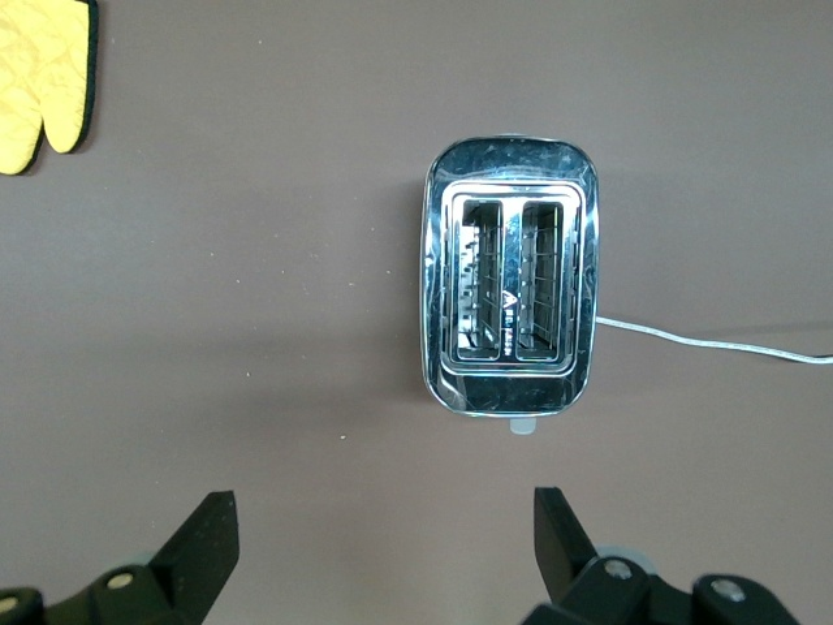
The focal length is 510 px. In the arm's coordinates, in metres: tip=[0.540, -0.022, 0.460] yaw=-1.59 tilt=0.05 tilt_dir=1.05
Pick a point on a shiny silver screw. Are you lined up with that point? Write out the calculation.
Shiny silver screw: at (726, 589)
Spot straight below the gripper: (422, 327)
Gap right in the image ≈ 0.072 m
Gap up in the image ≈ 0.012 m (measured in the arm's xy plane; from this camera angle, the point appears below the landing spot)
Image right, in the arm's axes = (cos(yaw), sin(yaw)) = (cos(-1.59), sin(-1.59)) = (-0.019, -1.000)
Image up, in the arm's axes = (-sin(yaw), cos(yaw)) = (1.000, -0.019)
Move = gap right × image right + gap up × image up = 0.072 × (-0.019, -1.000) + 0.012 × (1.000, -0.019) = (0.011, -0.072) m
New position = tip + move = (0.540, -0.022) + (0.011, -0.072) = (0.551, -0.094) m
Distance to move = √(0.011² + (-0.072)²) = 0.073 m
Lined up (within 0.02 m)? 0.073 ≥ 0.02, so no
